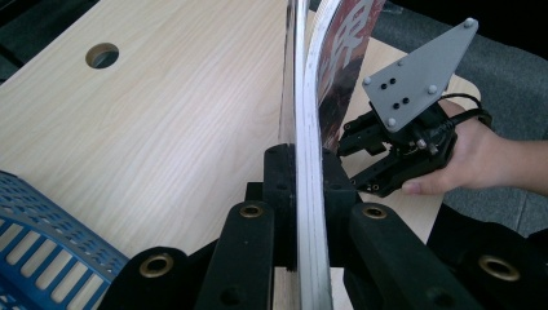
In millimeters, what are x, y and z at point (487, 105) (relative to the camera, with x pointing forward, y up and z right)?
(1112, 200, 856)

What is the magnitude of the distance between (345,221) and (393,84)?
0.574 feet

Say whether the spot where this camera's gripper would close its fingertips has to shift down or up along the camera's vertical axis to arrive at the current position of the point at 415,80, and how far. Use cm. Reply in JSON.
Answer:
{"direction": "up", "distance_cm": 6.3}

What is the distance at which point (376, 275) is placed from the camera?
0.194 ft

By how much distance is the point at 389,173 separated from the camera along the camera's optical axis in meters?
0.25

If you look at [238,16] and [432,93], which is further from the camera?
[238,16]

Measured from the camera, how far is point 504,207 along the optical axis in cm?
97.5

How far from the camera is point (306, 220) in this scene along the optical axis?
0.231 feet

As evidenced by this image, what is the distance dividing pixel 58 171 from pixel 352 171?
0.38m

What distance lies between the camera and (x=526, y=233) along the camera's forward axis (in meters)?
0.95

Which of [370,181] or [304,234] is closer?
[304,234]

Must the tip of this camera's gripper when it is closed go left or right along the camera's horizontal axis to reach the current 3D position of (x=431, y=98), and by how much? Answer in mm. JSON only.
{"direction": "right", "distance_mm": 103}

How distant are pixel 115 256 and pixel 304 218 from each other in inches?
11.96

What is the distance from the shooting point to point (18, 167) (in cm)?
35.9

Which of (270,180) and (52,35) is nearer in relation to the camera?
(270,180)

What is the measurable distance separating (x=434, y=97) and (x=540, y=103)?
1.33m

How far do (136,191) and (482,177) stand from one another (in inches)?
14.78

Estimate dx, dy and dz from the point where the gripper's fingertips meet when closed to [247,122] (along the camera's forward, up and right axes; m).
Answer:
(0.273, 0.053, -0.046)

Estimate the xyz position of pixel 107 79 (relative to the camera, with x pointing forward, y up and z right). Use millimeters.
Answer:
(410, 112, -244)

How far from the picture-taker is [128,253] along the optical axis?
0.32 metres

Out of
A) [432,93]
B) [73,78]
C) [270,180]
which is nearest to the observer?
[270,180]

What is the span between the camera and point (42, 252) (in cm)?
32.1

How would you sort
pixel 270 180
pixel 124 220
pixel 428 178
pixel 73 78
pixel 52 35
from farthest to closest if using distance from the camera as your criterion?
pixel 52 35 > pixel 73 78 > pixel 124 220 > pixel 428 178 > pixel 270 180

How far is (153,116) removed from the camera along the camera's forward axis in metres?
0.39

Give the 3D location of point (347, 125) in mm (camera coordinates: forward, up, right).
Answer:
(298, 31, 78)

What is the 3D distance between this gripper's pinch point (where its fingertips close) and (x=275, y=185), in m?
0.03

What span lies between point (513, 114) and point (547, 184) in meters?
1.09
